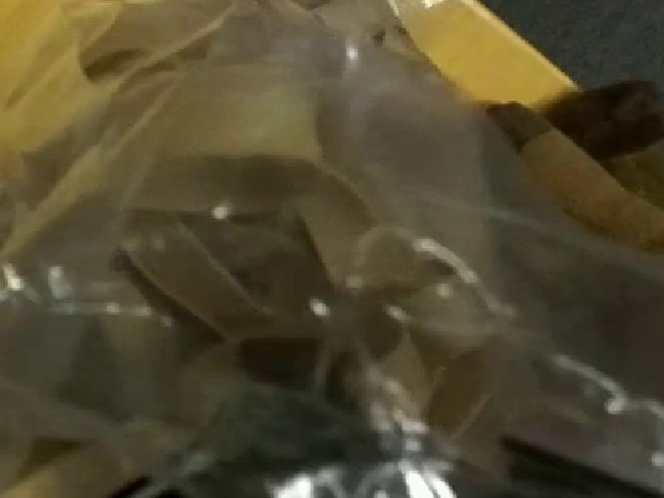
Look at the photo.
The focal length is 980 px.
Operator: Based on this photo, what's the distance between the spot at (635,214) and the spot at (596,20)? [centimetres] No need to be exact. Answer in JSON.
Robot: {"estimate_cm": 91}
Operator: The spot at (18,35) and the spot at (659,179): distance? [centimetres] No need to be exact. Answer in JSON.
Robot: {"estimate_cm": 20}
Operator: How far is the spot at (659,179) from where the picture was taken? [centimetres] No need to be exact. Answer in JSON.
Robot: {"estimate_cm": 33}
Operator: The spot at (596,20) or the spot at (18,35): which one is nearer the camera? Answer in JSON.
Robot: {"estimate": "spot at (18,35)"}
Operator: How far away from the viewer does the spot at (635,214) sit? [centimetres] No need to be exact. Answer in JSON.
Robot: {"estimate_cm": 30}
